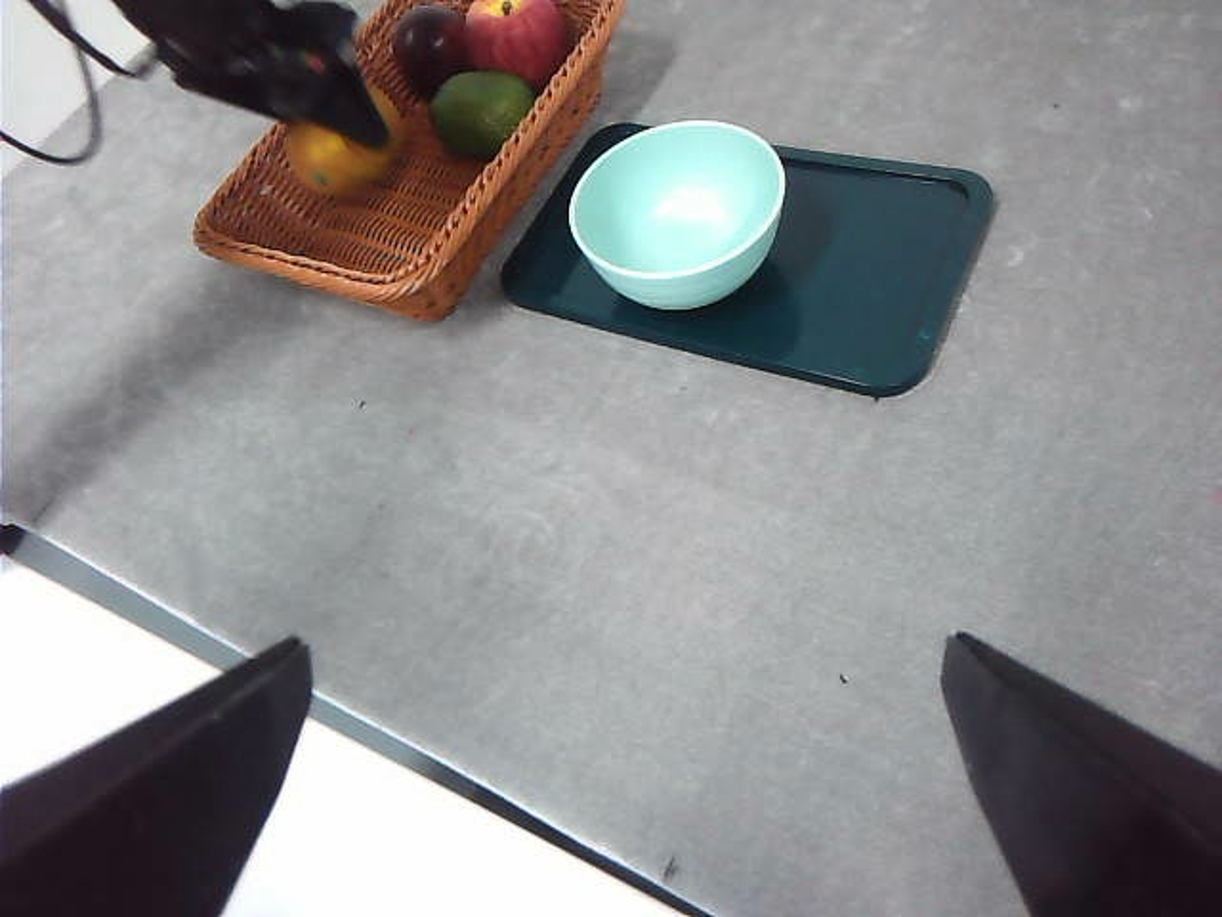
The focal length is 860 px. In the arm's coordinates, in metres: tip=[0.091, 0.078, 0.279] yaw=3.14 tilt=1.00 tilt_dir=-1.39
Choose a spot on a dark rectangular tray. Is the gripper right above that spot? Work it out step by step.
Dark rectangular tray: at (898, 258)
Where the gripper would land: (808, 910)
Offset right in the picture: about 0.088 m
Offset up in the picture: about 0.325 m
Picture right, in the arm's axes = (cos(yaw), sin(yaw)) = (cos(3.14), sin(3.14)) = (-1.000, 0.002)
Picture up, in the arm's axes = (-sin(yaw), cos(yaw)) = (-0.002, -1.000)
Move = offset right * picture right + offset up * picture up = 0.088 * (-1.000, 0.002) + 0.325 * (-0.002, -1.000) = (-0.089, -0.325) m
Target = tip + move = (0.091, 0.078) + (-0.089, -0.325) = (0.002, -0.247) m
Length of the move = sqrt((-0.089)^2 + (-0.325)^2) = 0.337 m
Lined up (within 0.02 m)? 0.337 >= 0.02, so no
